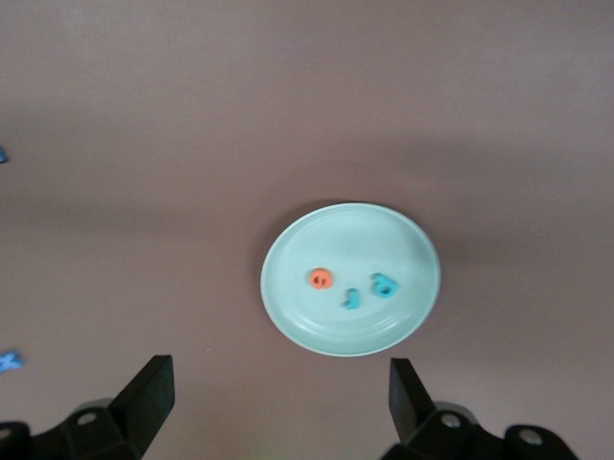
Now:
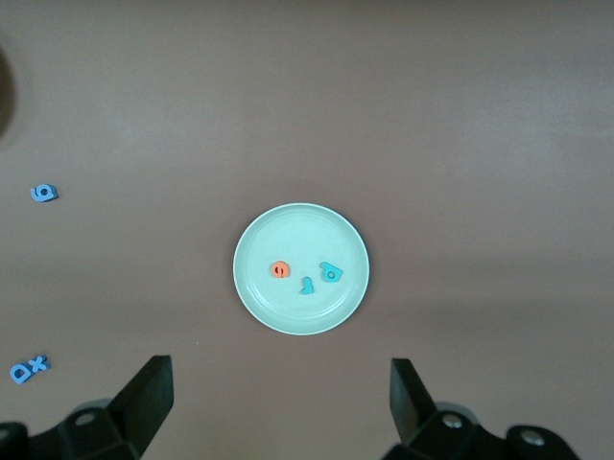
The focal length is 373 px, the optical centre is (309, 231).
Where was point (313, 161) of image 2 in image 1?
[383, 142]
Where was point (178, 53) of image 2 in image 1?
out of view
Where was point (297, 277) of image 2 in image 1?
[341, 288]
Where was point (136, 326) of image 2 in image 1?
[132, 327]
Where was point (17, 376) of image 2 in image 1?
out of view
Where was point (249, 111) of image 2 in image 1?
[299, 58]
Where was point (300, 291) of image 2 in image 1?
[342, 305]
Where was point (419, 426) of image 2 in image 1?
on the gripper
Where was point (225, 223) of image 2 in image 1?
[252, 215]
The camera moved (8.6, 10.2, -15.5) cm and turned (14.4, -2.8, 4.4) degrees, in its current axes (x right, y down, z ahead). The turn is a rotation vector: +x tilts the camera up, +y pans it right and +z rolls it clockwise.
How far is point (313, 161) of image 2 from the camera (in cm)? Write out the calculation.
In image 1: (383, 142)
Lens distortion: small
Corrected for the turn = (383, 142) rotated by (-14.4, 2.8, -4.4) degrees = (396, 231)
Shift in x = 396 - 313 = 83 px
Pixels from centre = 396 - 309 = 87 px
Depth = (focal length · move right - pixels from centre · move ahead) / shift = (373 · 8.6 - 87 · (-15.5)) / 83 = (3207.8 - (-1348.5)) / 83 = 4556.3 / 83 = 54.9 cm
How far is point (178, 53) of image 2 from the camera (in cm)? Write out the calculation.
In image 1: out of view, so can't triangulate
Depth by eye ≈ 52.9 cm
